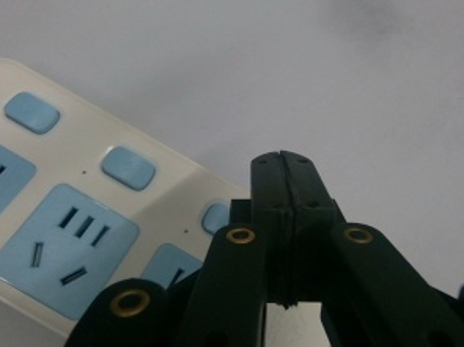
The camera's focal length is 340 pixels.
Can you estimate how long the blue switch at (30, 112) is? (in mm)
approx. 18 mm

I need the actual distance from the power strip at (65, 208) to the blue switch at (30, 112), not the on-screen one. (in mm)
approx. 40 mm

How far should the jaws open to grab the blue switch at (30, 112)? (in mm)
approx. 12 mm

